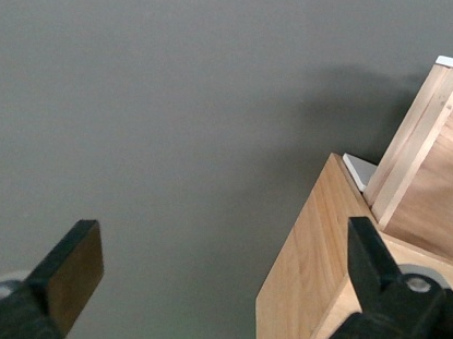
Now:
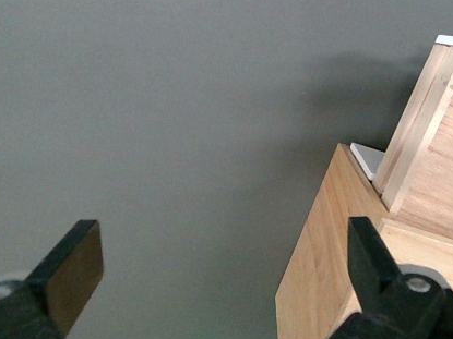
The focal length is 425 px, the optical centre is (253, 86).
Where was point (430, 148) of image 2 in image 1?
[423, 165]
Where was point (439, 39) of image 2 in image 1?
[439, 60]
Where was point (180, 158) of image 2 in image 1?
[174, 155]
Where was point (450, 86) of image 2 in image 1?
[447, 106]
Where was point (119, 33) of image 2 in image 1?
[125, 26]
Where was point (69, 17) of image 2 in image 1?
[76, 6]
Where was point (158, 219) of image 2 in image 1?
[147, 214]
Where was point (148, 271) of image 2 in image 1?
[132, 265]
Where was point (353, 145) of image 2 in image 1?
[345, 156]
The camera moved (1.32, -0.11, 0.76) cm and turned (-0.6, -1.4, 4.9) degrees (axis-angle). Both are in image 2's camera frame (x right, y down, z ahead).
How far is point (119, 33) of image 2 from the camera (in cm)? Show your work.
Same point in image 1: (125, 26)
Lens distortion: small
Corrected for the turn = (125, 26) rotated by (0.6, 1.4, -4.9) degrees = (131, 33)
Shift in x = 131 - 119 = 12 px
Pixels from centre = 131 - 253 = -122 px
Depth = (focal length × move right - pixels from centre × move ahead) / shift = (425 × 1.32 - (-122) × 0.76) / 12 = (561 - (-92.72)) / 12 = 653.72 / 12 = 54.5 cm
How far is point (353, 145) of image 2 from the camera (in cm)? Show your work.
Same point in image 1: (345, 156)
Lens distortion: small
Corrected for the turn = (345, 156) rotated by (0.6, 1.4, -4.9) degrees = (361, 143)
Shift in x = 361 - 353 = 8 px, too small to triangulate
Depth ≈ 55.2 cm
